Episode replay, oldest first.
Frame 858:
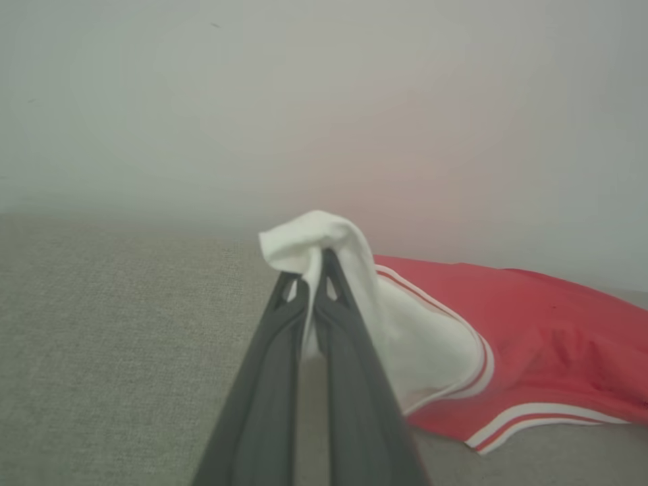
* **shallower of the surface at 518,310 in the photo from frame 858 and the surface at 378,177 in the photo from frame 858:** surface at 518,310 in the photo from frame 858
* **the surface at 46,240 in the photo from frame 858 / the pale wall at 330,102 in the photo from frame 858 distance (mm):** 324
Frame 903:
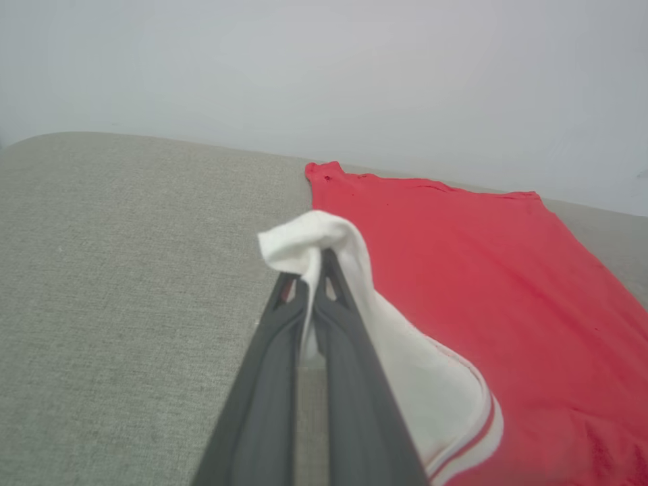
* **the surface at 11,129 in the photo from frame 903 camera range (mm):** 641
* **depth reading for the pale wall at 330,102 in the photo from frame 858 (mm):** 401
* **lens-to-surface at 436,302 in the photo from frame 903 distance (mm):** 290
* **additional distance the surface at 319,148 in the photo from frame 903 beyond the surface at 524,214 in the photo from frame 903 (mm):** 227
